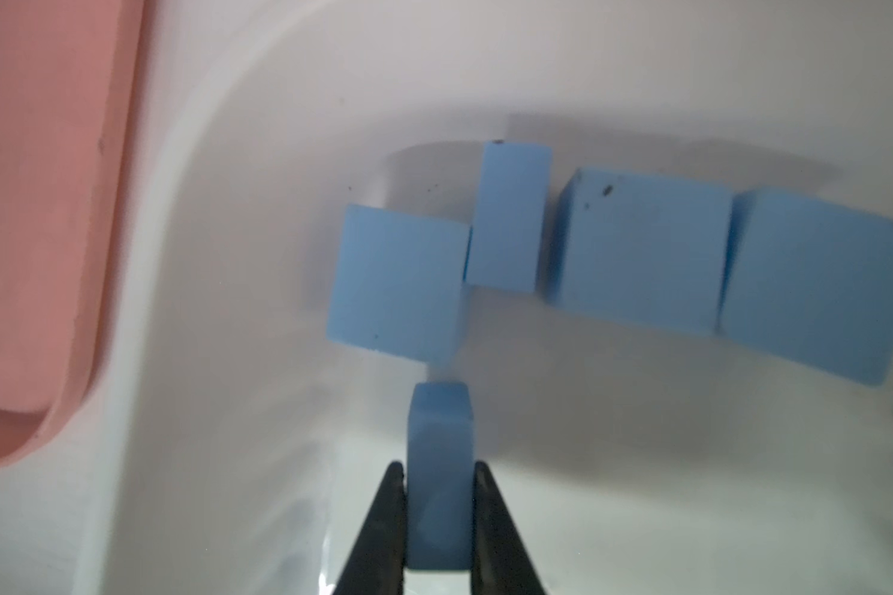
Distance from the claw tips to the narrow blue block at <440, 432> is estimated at 0.017 m.
